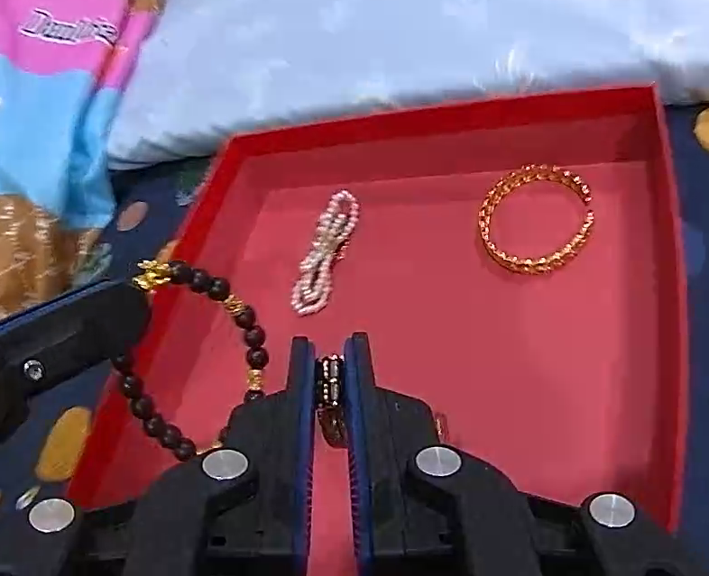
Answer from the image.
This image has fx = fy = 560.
Input: I want the one farther from the camera, the spot at [470, 473] or the spot at [191, 198].
1: the spot at [191, 198]
2: the spot at [470, 473]
Output: 1: the spot at [191, 198]
Input: I want the one farther from the camera, the spot at [173, 221] or the spot at [11, 32].
1: the spot at [11, 32]
2: the spot at [173, 221]
Output: 1: the spot at [11, 32]
Input: I want the one farther from the camera, the spot at [3, 64] or the spot at [207, 118].
1: the spot at [207, 118]
2: the spot at [3, 64]
Output: 2: the spot at [3, 64]
